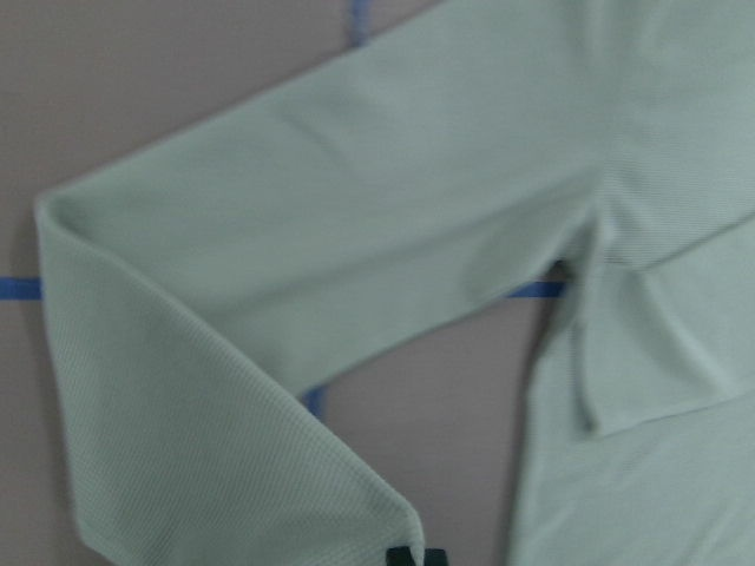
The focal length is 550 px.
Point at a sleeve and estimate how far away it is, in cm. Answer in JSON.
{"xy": [352, 209], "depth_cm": 27.6}
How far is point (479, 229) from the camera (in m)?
0.307
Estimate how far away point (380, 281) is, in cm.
28.8
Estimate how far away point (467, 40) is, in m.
0.287
